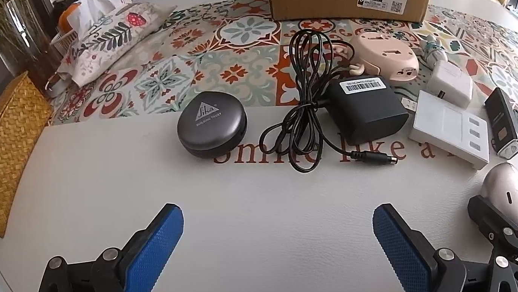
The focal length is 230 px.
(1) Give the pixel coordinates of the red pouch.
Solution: No red pouch in this image.
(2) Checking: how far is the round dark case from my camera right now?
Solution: 0.159 m.
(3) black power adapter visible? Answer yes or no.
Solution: Yes.
